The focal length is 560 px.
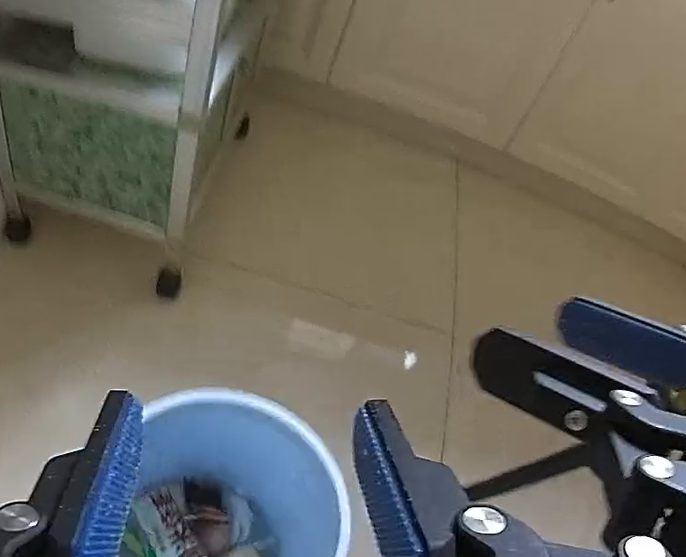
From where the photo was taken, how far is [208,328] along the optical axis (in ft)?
3.005

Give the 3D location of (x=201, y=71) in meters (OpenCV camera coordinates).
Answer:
(-0.170, -0.259, 0.655)

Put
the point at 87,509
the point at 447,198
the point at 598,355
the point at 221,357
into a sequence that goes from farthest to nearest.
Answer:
the point at 447,198, the point at 221,357, the point at 598,355, the point at 87,509

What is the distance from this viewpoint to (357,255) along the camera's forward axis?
109.6 centimetres

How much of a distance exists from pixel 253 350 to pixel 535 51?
830 millimetres

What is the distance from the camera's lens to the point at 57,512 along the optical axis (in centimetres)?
7.5

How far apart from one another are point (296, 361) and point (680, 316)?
1107 millimetres

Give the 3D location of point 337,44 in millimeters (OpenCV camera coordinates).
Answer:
(0, -505, 1154)

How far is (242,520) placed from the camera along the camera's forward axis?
0.675 metres

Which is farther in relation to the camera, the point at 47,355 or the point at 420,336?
the point at 420,336

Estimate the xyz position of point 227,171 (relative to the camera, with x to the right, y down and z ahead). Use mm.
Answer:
(-229, -214, 1098)

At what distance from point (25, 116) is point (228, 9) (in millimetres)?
351

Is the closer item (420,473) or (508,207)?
(420,473)

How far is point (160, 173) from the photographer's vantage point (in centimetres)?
78.8

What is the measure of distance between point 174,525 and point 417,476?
2.138 feet

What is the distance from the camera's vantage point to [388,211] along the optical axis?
1.182 metres

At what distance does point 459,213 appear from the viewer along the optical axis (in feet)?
4.130

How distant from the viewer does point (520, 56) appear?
1093 millimetres

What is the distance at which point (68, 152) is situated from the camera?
765 millimetres

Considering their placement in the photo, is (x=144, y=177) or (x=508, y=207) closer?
(x=144, y=177)

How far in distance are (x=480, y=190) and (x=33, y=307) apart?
1.014 m

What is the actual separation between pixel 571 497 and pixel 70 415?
0.894m

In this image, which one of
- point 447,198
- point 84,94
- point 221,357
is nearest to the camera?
point 84,94
